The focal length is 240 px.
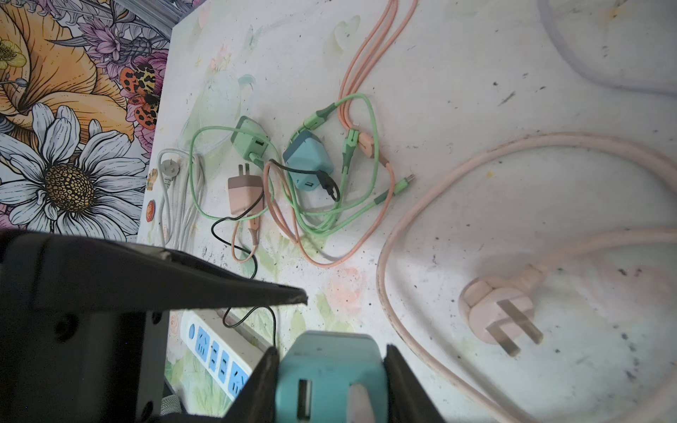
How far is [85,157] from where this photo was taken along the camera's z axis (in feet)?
1.860

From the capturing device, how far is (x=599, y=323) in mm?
130

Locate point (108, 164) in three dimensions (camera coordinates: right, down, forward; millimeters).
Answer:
(-567, -143, 600)

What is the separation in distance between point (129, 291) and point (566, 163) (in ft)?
0.740

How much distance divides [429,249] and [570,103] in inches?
4.73

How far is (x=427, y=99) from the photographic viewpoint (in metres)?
0.199

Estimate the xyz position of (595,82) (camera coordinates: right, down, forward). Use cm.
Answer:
(15.6, -7.9, 14.0)

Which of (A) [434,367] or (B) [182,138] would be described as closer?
(A) [434,367]

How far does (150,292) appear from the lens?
0.077m

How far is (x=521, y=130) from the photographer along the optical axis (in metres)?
0.159

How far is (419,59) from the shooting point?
0.206 m

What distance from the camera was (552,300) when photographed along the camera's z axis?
142 mm

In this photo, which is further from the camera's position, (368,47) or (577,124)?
(368,47)

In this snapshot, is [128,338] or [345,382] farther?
[128,338]

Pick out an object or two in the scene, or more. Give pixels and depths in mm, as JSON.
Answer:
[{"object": "pink plug", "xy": [498, 311], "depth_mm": 135}, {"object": "pale plug", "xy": [361, 402], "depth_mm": 69}, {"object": "teal charger block", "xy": [329, 377], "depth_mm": 76}]

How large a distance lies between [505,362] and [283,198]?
0.823ft

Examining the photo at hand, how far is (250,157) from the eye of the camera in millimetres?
312

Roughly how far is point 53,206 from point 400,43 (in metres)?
0.777
